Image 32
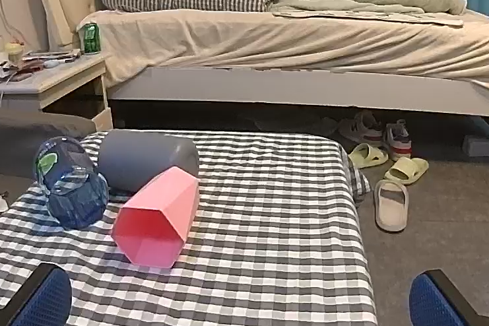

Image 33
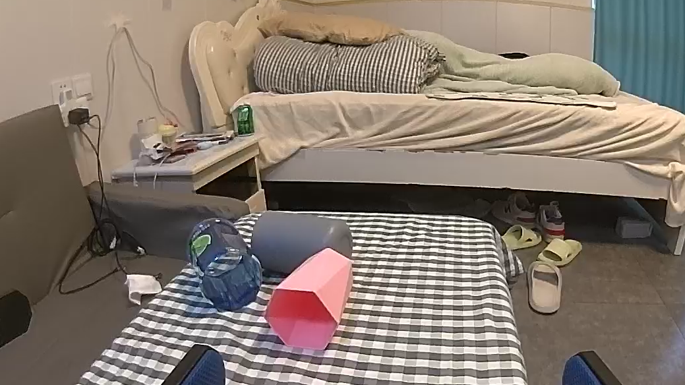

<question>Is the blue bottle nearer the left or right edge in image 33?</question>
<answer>left</answer>
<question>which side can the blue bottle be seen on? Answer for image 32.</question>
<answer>left</answer>
